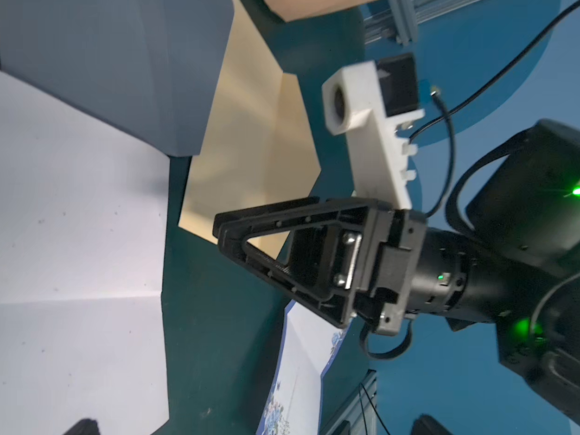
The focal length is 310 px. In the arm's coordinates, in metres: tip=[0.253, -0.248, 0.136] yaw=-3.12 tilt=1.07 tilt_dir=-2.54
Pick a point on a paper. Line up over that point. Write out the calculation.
Paper: at (39, 299)
Where the gripper would land: (58, 352)
Error right in the image ≈ -0.009 m
Error up in the image ≈ 0.027 m
Image right, in the arm's axes = (cos(yaw), sin(yaw)) = (cos(-3.12), sin(-3.12)) = (-1.000, -0.022)
Image up, in the arm's axes = (-sin(yaw), cos(yaw)) = (0.022, -1.000)
Move = error right × image right + error up × image up = -0.009 × (-1.000, -0.022) + 0.027 × (0.022, -1.000) = (0.010, -0.027) m
New position = tip + move = (0.253, -0.248) + (0.010, -0.027) = (0.263, -0.275) m
Length of the move = √(0.010² + (-0.027)²) = 0.029 m
Lined up already (within 0.02 m)? 0.029 ≥ 0.02, so no
